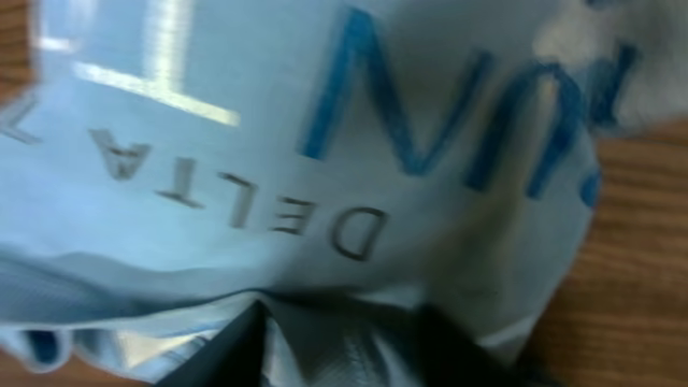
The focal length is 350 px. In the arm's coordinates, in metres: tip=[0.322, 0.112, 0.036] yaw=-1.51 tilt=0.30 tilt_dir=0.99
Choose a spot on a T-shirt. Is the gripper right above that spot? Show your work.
T-shirt: at (281, 146)
Where the gripper would land: (365, 262)
Error right in the image ≈ -0.035 m
Error up in the image ≈ 0.041 m
Image right, in the arm's axes = (cos(yaw), sin(yaw)) = (cos(-1.51), sin(-1.51)) = (0.061, -0.998)
Image up, in the arm's axes = (-sin(yaw), cos(yaw)) = (0.998, 0.061)
Move = error right × image right + error up × image up = -0.035 × (0.061, -0.998) + 0.041 × (0.998, 0.061) = (0.039, 0.037) m
New position = tip + move = (0.322, 0.112) + (0.039, 0.037) = (0.361, 0.149) m
Distance to move = √(0.039² + 0.037²) = 0.054 m
Lined up (within 0.02 m)? 0.054 ≥ 0.02, so no
